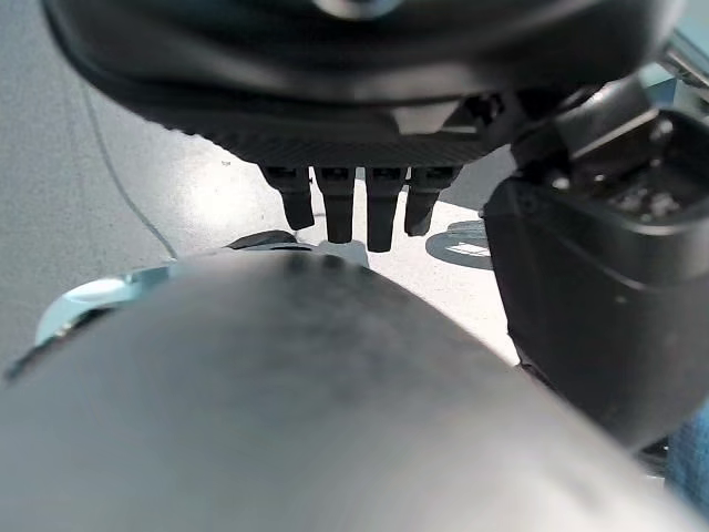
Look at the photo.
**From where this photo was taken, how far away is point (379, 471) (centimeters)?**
6 centimeters

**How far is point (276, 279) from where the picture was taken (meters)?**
0.11 meters

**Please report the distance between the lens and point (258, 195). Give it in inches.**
25 inches

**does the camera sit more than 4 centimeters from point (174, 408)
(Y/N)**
Y

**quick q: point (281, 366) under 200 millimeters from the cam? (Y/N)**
Y

